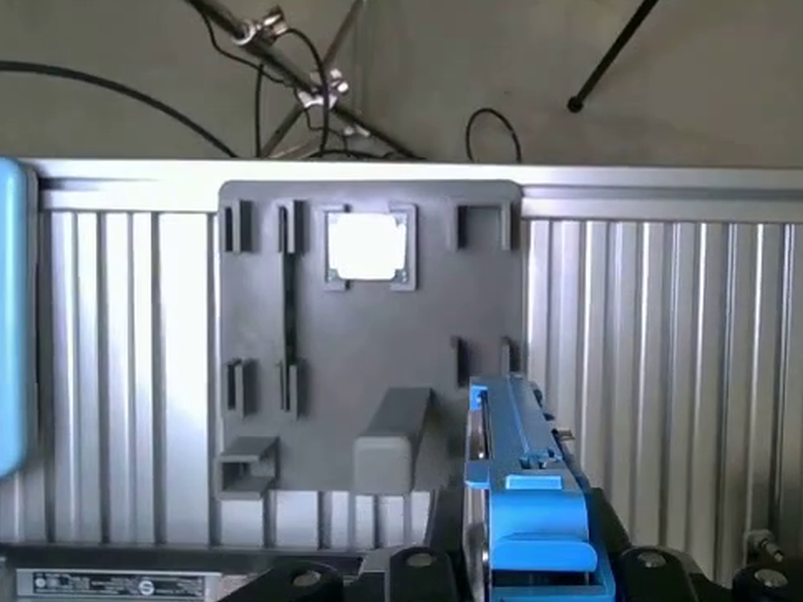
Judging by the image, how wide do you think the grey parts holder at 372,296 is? 208 millimetres.
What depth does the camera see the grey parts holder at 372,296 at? 448 millimetres.
